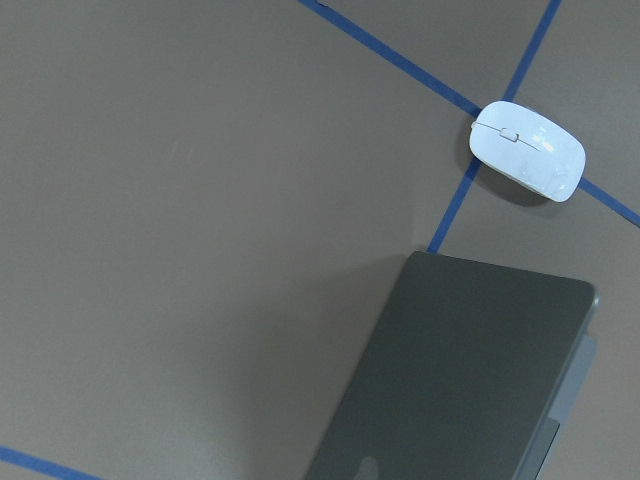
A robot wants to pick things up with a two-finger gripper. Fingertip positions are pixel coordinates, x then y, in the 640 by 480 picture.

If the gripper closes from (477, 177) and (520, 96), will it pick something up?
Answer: Yes

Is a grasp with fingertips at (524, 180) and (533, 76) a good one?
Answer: No

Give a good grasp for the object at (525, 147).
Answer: [[504, 194], [543, 109]]

